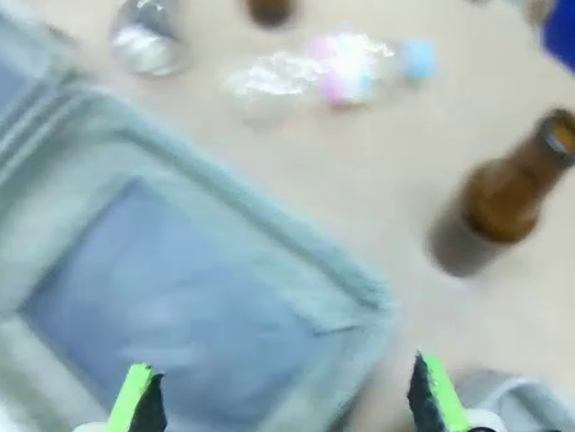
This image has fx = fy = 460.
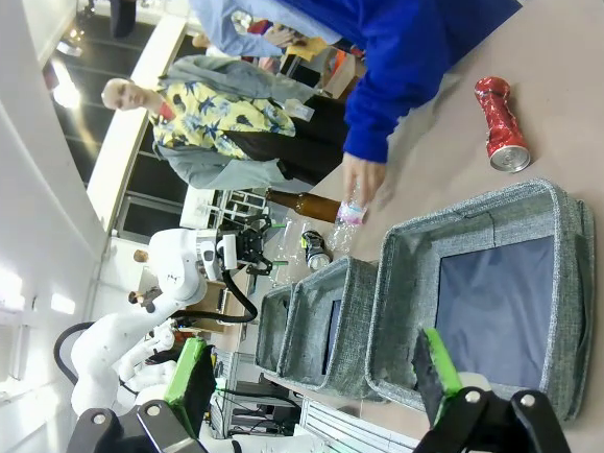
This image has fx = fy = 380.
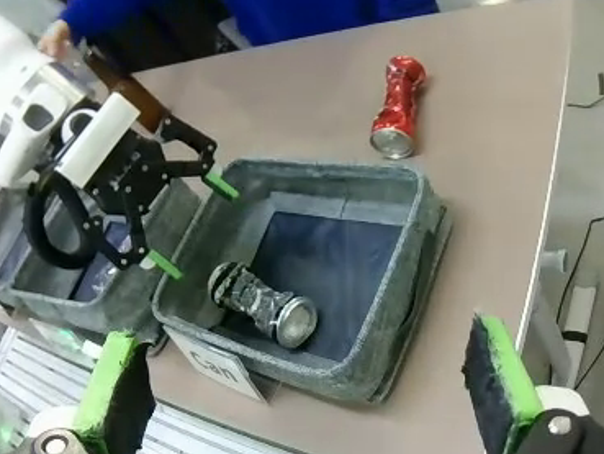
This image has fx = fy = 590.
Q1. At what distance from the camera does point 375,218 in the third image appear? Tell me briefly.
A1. Approximately 66.0 cm.

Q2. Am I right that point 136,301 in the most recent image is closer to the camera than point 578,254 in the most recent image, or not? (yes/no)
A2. Yes.

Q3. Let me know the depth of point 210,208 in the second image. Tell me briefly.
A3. Approximately 574.1 cm.

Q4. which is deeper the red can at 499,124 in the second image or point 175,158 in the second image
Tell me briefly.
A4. Point 175,158 in the second image, I'd say.

